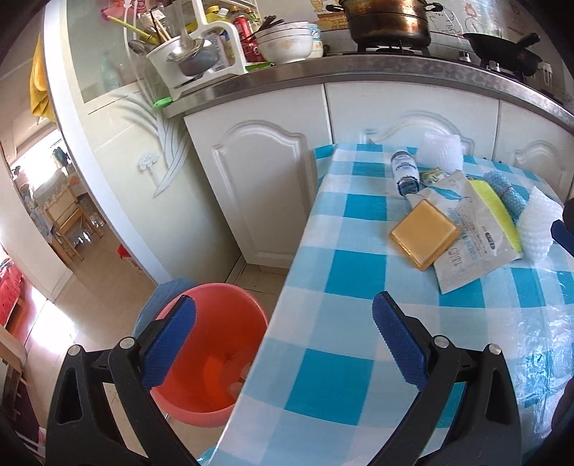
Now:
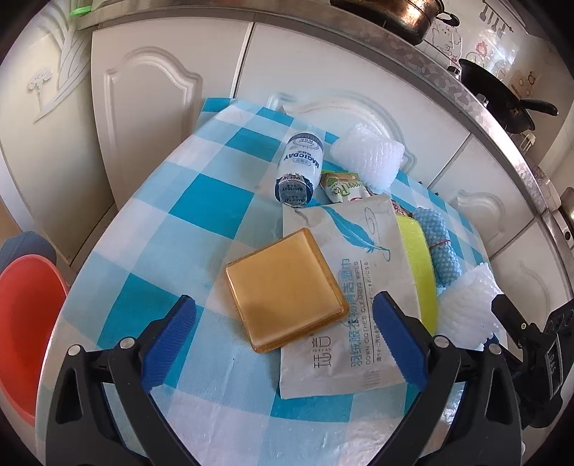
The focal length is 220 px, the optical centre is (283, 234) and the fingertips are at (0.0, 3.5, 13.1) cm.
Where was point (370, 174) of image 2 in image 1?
[446, 164]
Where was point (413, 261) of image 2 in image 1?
[488, 201]
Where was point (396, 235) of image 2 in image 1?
[471, 189]
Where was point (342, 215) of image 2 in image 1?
[439, 187]
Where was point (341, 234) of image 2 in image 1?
[442, 196]
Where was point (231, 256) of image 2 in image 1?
[390, 227]
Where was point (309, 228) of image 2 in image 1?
[425, 198]
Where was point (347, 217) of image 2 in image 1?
[442, 187]
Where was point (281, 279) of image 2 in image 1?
[423, 225]
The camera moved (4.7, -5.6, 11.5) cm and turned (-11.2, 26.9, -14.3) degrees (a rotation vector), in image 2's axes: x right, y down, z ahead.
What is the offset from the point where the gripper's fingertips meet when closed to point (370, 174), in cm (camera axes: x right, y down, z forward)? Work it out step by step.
Same point in image 1: (446, 164)
Lens distortion: too large to triangulate
Estimated depth ~ 25.3 cm
Right of the camera ~ 10.8 cm
Down from the camera ~ -7.5 cm
From the fingertips = (right, down, depth) - fingertips = (10.8, -7.5, 25.3) - (0.0, 3.5, 13.1) = (10.8, -11.0, 12.2) cm
Would closing now pinch that exact spot? no
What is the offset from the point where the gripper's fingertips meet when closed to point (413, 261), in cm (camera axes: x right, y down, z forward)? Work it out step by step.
Same point in image 1: (488, 201)
Lens distortion: too large to triangulate
Estimated depth ~ 16.1 cm
Right of the camera ~ 10.9 cm
Down from the camera ~ 2.2 cm
From the fingertips = (right, down, depth) - fingertips = (10.9, 2.2, 16.1) - (0.0, 3.5, 13.1) = (10.9, -1.3, 3.0) cm
Would closing now pinch that exact spot? no
